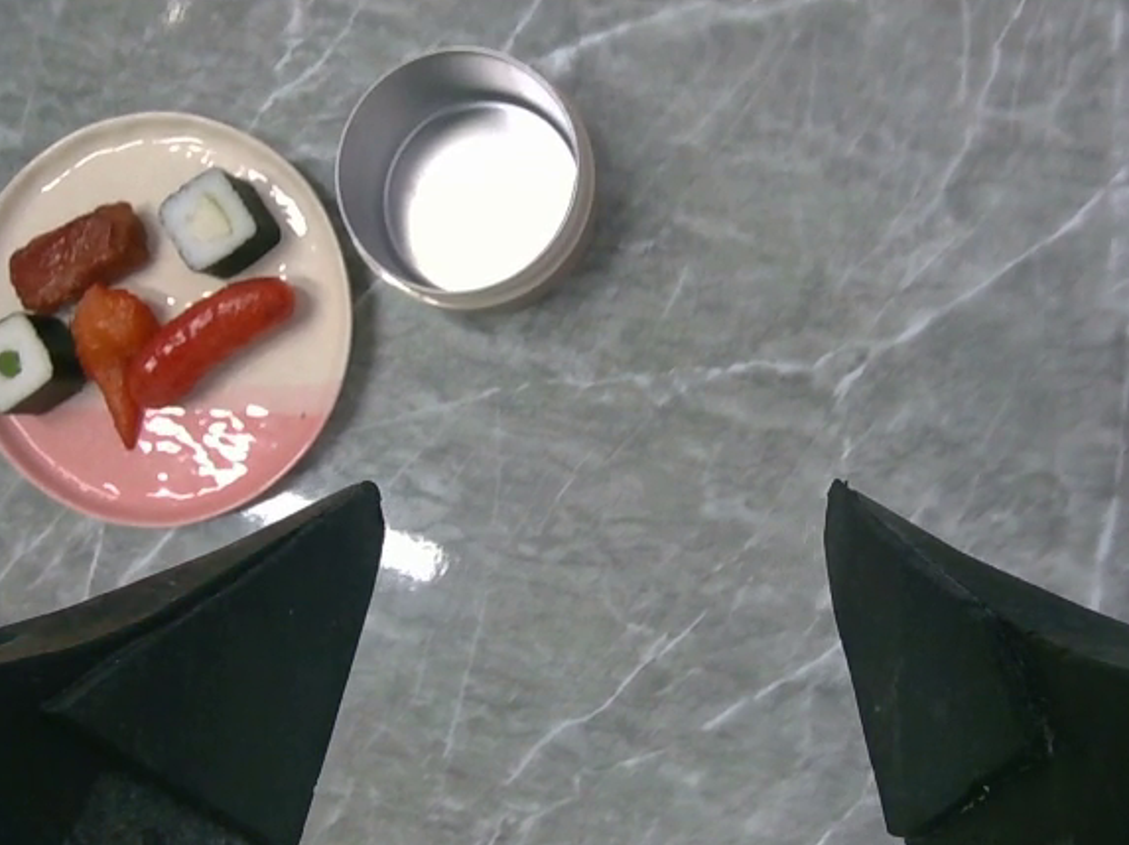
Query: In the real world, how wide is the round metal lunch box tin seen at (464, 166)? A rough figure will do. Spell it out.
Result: one hundred fifteen millimetres
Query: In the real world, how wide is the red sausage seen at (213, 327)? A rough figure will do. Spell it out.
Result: twenty-eight millimetres
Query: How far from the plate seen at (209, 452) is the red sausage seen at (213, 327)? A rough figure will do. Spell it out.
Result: sixty-seven millimetres
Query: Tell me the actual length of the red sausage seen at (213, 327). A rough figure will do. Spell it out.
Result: ninety-two millimetres
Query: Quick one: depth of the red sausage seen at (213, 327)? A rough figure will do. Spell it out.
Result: three hundred sixty-six millimetres
